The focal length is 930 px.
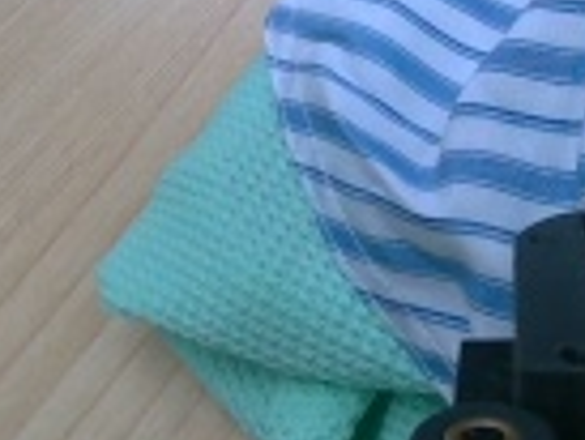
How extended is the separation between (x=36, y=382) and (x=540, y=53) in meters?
0.110

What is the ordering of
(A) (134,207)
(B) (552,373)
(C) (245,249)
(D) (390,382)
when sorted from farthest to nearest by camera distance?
1. (A) (134,207)
2. (C) (245,249)
3. (D) (390,382)
4. (B) (552,373)

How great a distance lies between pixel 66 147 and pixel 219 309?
0.066 m

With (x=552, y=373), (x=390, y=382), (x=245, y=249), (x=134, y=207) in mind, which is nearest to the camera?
(x=552, y=373)

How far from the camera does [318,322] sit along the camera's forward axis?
0.441 ft

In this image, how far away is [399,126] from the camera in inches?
4.72

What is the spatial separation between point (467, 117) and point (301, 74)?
35 mm

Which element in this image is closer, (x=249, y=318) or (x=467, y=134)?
(x=467, y=134)

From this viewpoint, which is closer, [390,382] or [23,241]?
[390,382]

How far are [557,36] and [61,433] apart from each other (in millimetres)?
108

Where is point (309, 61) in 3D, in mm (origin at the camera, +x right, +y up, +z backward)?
(3, 23, -137)

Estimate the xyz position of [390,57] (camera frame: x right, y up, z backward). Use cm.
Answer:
(1.4, 2.3, -13.0)

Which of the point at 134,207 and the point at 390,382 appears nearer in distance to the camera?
the point at 390,382

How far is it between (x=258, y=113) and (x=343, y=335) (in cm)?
5.4

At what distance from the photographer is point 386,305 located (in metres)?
0.118

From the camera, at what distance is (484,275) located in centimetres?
10.4

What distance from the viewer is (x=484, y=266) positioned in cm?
10.3

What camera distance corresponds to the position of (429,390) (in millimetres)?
127

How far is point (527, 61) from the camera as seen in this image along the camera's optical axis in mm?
107

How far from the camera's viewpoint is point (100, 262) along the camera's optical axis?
184mm

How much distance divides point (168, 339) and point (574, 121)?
0.299 ft

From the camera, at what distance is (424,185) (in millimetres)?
111

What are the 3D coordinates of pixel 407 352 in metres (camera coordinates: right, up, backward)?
(0.015, -0.017, -0.121)
